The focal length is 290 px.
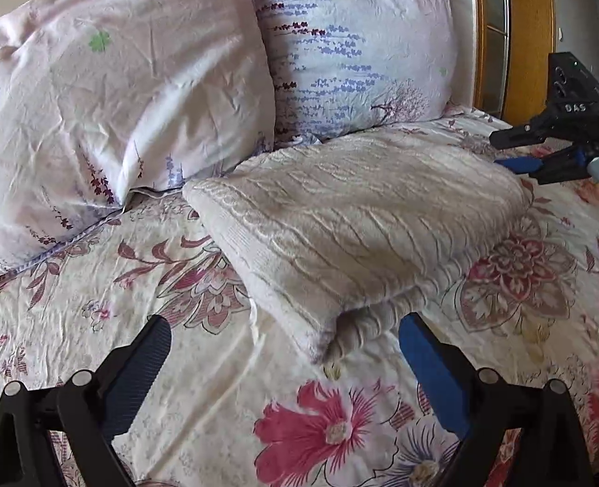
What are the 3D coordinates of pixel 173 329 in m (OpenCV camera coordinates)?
(-0.083, 0.058, 0.172)

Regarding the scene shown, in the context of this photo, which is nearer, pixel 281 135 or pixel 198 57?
pixel 198 57

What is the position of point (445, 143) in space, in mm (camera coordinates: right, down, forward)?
(228, -153, 383)

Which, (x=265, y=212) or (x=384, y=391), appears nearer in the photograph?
(x=384, y=391)

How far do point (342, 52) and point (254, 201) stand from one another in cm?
27.0

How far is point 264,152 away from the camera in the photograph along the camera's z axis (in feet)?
1.091

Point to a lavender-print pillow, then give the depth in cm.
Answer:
[357, 38], 30.8 cm

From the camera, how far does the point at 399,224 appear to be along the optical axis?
163 mm

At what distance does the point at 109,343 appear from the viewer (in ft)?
0.531

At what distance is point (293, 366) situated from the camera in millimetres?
151

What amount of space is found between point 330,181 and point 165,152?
0.565 ft

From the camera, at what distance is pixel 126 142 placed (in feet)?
0.752

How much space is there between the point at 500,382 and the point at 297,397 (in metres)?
0.105

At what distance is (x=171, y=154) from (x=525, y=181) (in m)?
0.442

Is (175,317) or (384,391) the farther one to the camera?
(175,317)

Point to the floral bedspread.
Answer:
(213,402)

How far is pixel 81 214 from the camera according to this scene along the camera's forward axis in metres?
0.241

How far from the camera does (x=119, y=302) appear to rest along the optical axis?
0.192 m

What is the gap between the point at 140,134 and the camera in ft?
0.759

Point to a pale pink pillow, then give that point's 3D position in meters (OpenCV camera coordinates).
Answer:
(101,108), at (-0.184, -0.127, 0.198)
